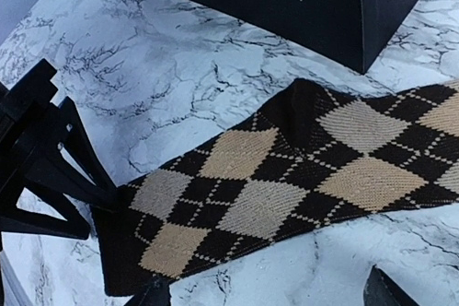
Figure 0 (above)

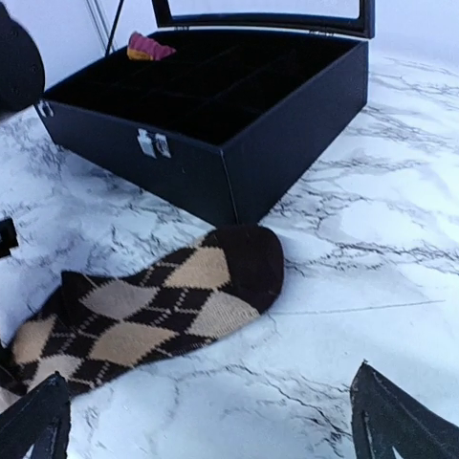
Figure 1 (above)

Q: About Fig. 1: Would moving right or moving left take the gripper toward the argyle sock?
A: Left.
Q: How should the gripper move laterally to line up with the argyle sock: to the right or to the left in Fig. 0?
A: Right.
